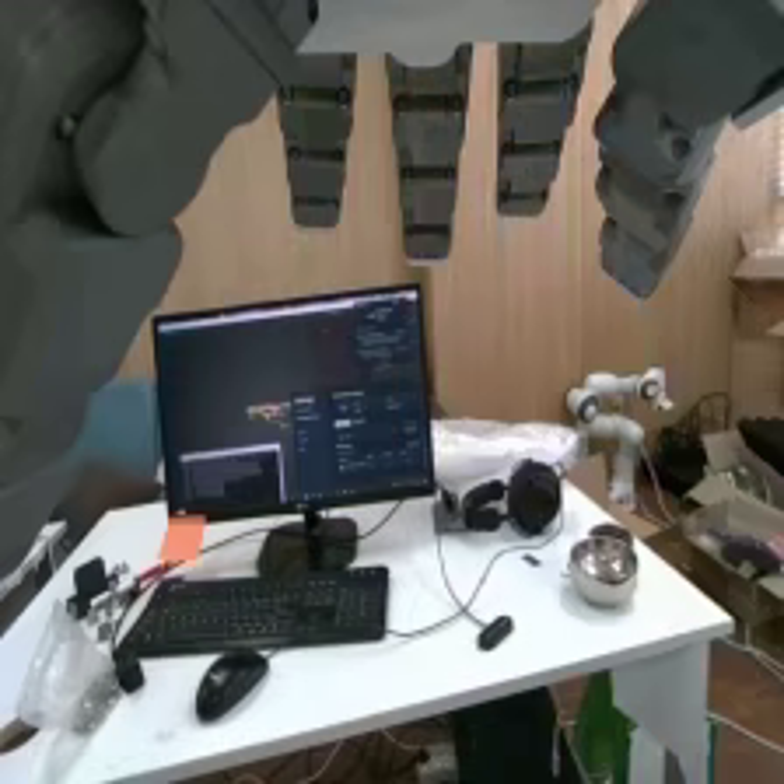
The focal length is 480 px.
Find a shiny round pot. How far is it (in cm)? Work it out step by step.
Location: (603, 565)
Endpoints: (572, 572), (635, 572)
Apparent size = 635 - 572 = 63 px
Physical size ≈ 10.1 cm
Distance from the camera = focal length × physical size / apparent size = 480 × 10.1 / 63 = 77.0 cm
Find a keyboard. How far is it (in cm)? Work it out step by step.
Location: (264, 610)
Endpoints: (136, 620), (387, 604)
Apparent size = √((387 - 136)² + (620 - 604)²) = 252 px
Physical size ≈ 43.5 cm
Distance from the camera = focal length × physical size / apparent size = 480 × 43.5 / 252 = 82.9 cm
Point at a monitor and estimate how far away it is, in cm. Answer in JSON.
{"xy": [295, 411], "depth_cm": 95.3}
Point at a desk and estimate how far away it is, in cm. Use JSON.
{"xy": [523, 621], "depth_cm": 76.1}
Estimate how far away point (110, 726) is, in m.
0.651
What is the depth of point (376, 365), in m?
0.957
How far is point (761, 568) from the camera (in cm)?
180.1
